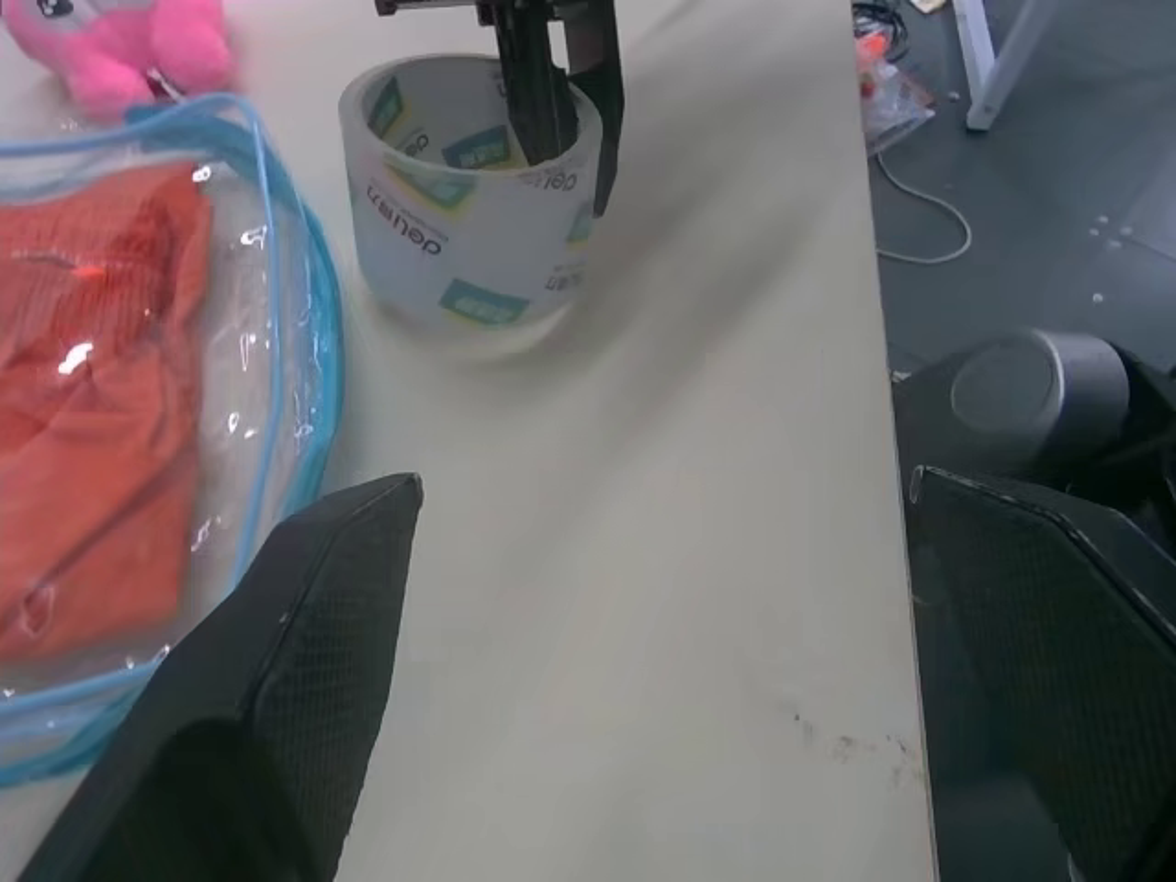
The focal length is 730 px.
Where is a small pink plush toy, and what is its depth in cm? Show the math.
Position in the image: (103, 45)
Edges: (35, 60), (230, 60)
Apparent size = 230 − 35 = 195 px
Actual size ≈ 8.5 cm
Depth = focal length × actual size / apparent size = 730 × 8.5 / 195 = 31.8 cm
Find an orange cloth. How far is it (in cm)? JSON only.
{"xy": [103, 265], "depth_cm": 26.0}
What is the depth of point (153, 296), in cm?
25.8
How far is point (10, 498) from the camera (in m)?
0.212
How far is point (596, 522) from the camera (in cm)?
23.7
